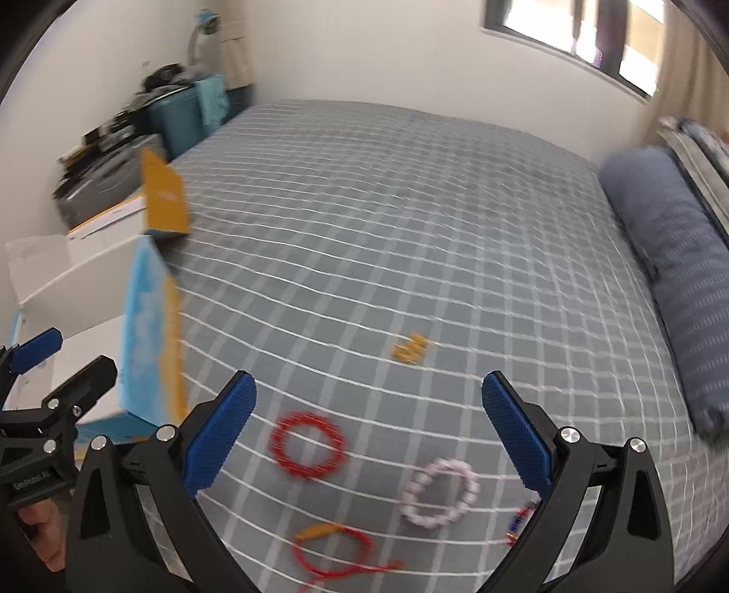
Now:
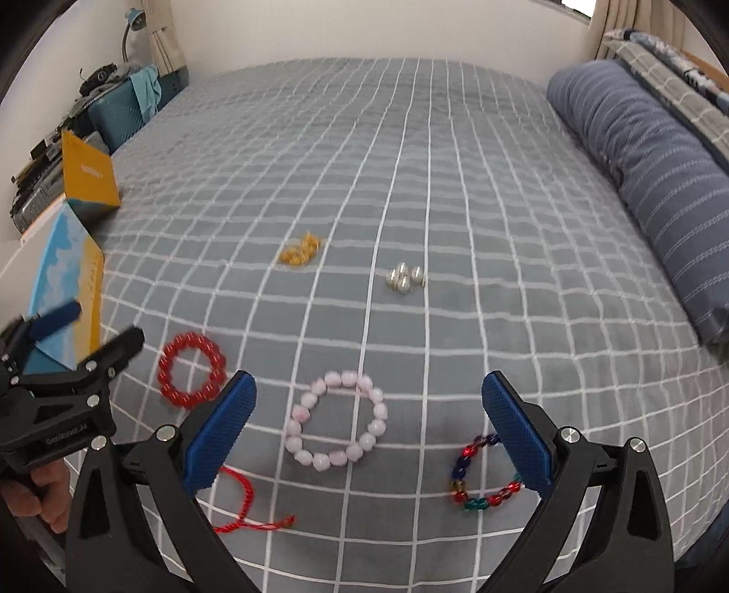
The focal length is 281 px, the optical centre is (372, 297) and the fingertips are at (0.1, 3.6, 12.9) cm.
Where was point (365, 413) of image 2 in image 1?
[460, 487]
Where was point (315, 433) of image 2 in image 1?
[426, 502]
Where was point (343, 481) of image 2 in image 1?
[441, 534]
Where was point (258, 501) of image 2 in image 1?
[373, 552]
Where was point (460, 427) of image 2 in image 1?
[520, 496]
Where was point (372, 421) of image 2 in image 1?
[464, 493]
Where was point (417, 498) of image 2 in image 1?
[487, 544]
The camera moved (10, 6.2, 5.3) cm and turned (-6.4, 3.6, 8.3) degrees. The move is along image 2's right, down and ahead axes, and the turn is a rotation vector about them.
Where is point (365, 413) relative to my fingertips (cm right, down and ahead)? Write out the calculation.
Same point in image 1: (460, 487)
Lens distortion: too large to triangulate
Depth ≈ 18.9 cm
Right of the camera ≈ -0.6 cm
Down from the camera ≈ 8.2 cm
Offset = (right, down, depth) - fingertips = (-0.6, 8.2, 18.9) - (0.1, 3.6, 12.9) = (-0.7, 4.6, 6.0) cm
Between the fingers? no
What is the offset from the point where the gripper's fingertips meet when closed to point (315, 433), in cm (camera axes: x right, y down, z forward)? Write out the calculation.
Same point in image 1: (426, 502)
Lens distortion: too large to triangulate
Depth ≈ 18.0 cm
Right of the camera ≈ -4.1 cm
Down from the camera ≈ 9.6 cm
Offset = (right, down, depth) - fingertips = (-4.1, 9.6, 18.0) - (0.1, 3.6, 12.9) = (-4.2, 6.0, 5.1) cm
Between the fingers? no
